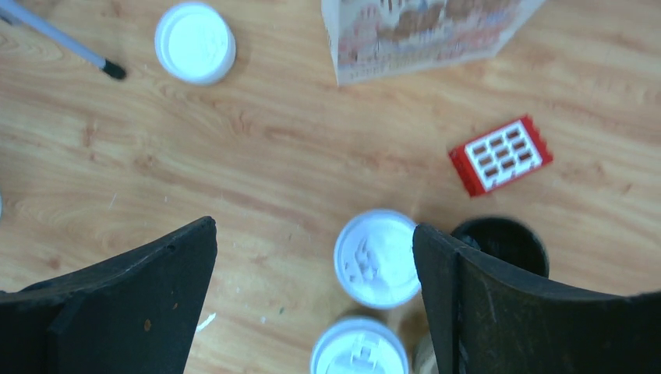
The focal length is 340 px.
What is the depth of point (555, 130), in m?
0.420
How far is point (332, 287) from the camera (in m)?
0.406
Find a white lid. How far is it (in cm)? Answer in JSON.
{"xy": [375, 265], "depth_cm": 30.8}
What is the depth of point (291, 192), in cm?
42.2
